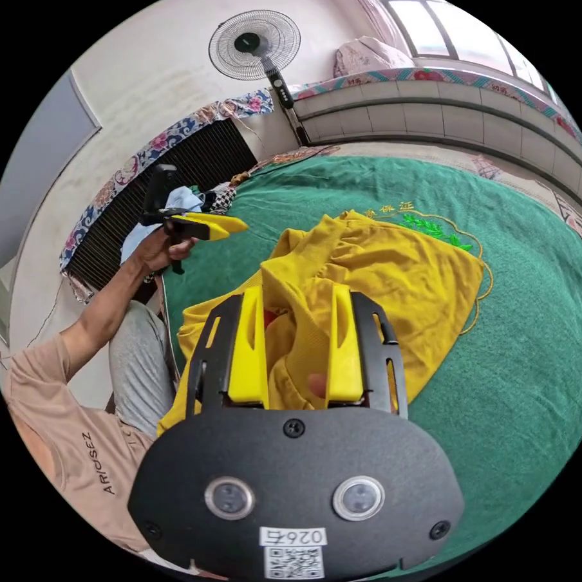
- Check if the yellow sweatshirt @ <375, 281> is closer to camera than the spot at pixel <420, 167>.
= yes
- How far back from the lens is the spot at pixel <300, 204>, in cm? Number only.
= 61.5
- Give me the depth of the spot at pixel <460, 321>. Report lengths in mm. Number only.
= 186
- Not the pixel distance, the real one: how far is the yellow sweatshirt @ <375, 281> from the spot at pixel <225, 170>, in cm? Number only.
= 157.5
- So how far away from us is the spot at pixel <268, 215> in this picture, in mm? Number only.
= 664
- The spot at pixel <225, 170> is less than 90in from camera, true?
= yes
